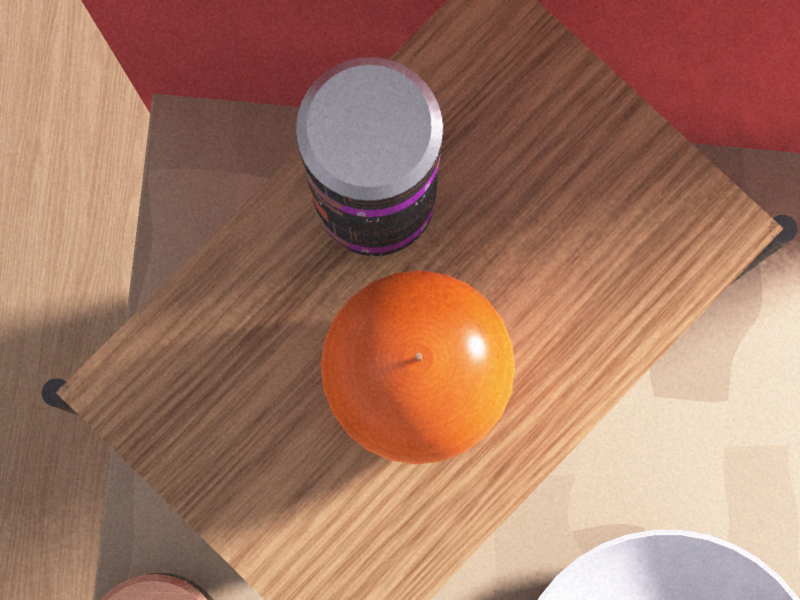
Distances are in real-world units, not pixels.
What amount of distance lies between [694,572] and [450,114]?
16.52 inches

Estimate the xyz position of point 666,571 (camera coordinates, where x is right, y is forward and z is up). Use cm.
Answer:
(16.5, 103.5, -16.9)

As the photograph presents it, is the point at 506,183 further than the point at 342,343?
Yes

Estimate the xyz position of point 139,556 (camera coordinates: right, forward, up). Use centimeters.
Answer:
(-16.4, 105.2, -16.2)

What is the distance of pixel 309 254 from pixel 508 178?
94mm

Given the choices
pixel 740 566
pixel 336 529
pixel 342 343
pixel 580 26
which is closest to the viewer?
pixel 342 343

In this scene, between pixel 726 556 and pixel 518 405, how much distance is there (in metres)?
0.350

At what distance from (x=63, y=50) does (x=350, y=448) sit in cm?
143.2

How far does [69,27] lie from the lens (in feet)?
6.719

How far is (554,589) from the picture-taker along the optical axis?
100.7cm

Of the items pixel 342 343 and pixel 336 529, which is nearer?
pixel 342 343

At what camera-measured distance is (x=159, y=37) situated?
0.959 metres

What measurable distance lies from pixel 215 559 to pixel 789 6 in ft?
1.632

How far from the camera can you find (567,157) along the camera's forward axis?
73.4 cm

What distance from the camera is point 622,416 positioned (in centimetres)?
106.4

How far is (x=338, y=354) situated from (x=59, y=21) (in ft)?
4.877

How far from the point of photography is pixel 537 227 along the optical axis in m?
0.730

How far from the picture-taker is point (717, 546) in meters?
1.011

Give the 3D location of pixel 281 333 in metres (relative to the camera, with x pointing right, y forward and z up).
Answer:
(-0.051, 0.724, -0.015)

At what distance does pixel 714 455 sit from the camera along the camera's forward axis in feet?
3.478

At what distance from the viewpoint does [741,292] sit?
1.074m

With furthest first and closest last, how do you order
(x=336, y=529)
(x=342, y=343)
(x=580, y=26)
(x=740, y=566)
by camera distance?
(x=740, y=566)
(x=580, y=26)
(x=336, y=529)
(x=342, y=343)
